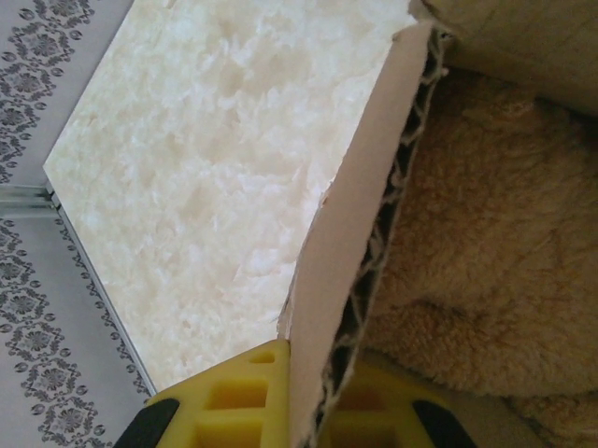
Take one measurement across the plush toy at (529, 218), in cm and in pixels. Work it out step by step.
True span ≈ 11.9 cm
Opposite edges: (480, 393), (560, 108)
Span in pixels = √((560 - 480)² + (393 - 108)²) = 296 px
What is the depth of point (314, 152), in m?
0.358
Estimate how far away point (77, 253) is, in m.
0.643
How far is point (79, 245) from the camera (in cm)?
58.3
